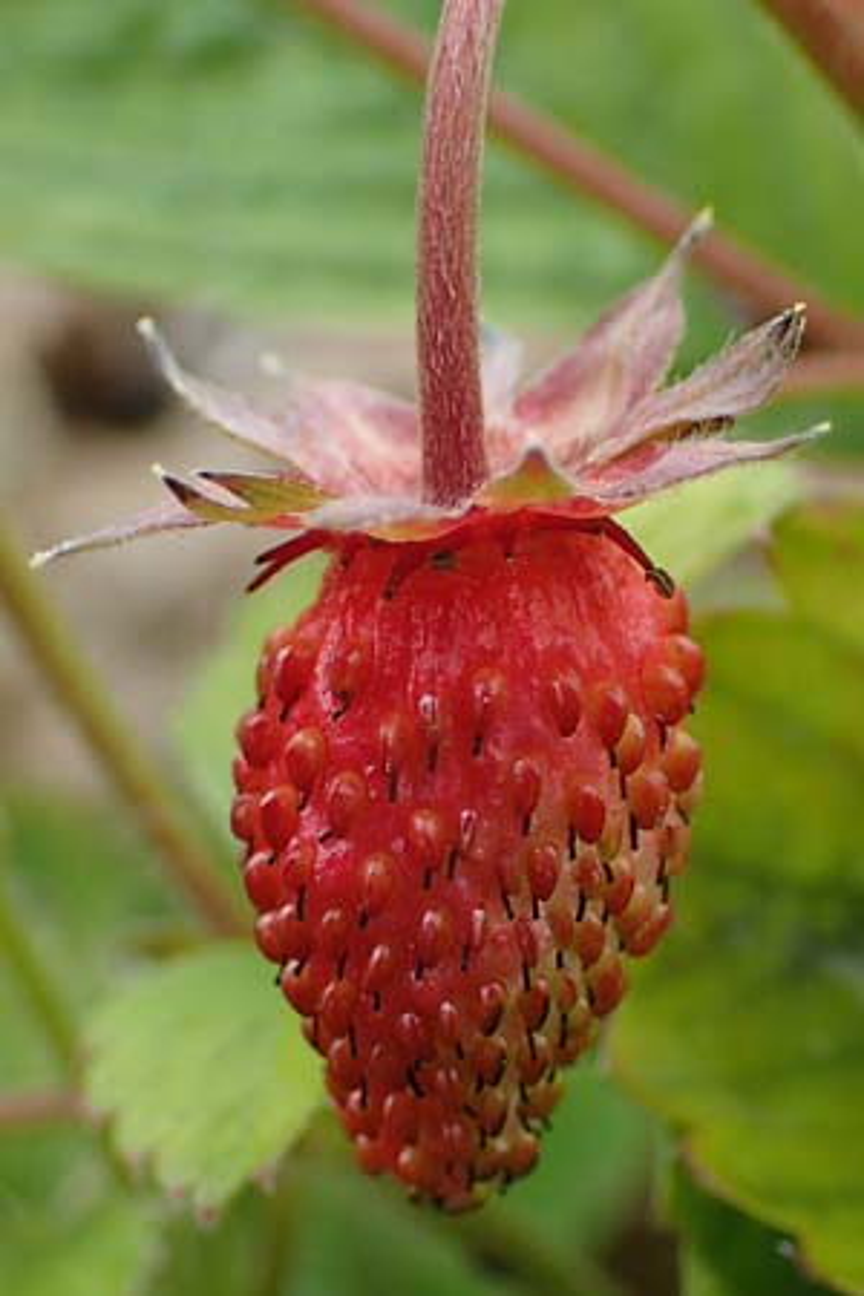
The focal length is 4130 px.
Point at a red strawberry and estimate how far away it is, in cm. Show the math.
Pixel: (465, 830)
Edge pixels: (413, 1188), (511, 519)
Size in pixels = sqrt((511 - 413)^2 + (1188 - 519)^2) = 676 px
Actual size ≈ 1.8 cm
Depth = focal length * actual size / size in pixels = 4130 * 1.8 / 676 = 11.0 cm
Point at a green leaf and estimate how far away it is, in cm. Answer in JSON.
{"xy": [203, 1072], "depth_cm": 13.6}
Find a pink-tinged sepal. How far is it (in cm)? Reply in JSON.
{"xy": [309, 427], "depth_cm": 11.5}
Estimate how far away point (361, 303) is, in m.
0.18
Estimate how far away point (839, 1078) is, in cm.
13.3
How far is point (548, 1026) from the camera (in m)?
0.11
